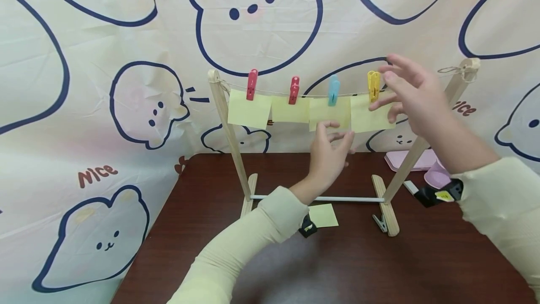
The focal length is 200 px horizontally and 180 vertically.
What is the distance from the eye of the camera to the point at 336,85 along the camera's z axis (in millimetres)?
323

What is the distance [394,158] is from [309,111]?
514mm

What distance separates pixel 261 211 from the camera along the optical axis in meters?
0.308

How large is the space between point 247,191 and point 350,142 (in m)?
0.371

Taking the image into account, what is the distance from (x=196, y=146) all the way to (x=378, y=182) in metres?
0.676

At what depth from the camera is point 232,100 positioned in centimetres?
36.3

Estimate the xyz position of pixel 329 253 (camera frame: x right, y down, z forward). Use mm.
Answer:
(140, 289, 521)

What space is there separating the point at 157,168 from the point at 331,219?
0.550 meters

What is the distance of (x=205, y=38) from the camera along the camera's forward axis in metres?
0.462

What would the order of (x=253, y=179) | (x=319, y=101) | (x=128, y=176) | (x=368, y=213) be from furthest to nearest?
(x=253, y=179), (x=368, y=213), (x=128, y=176), (x=319, y=101)

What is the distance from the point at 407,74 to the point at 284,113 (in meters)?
0.204

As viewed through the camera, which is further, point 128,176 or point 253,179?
point 253,179

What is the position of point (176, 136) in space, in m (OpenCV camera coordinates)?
(-0.333, -0.061, 0.678)

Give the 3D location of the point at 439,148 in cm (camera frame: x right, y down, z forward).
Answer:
(21.1, -0.6, 25.8)

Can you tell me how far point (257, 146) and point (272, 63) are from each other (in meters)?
0.379

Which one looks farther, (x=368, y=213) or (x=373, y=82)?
(x=368, y=213)

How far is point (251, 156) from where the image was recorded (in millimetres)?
847

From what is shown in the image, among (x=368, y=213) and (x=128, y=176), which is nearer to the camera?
(x=128, y=176)

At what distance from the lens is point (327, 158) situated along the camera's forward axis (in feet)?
1.089

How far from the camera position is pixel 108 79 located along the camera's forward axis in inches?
17.67

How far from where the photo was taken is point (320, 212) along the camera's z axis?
23.79 inches

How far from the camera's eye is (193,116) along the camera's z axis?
66.6 centimetres

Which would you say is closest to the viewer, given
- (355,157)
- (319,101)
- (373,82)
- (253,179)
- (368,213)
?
(373,82)
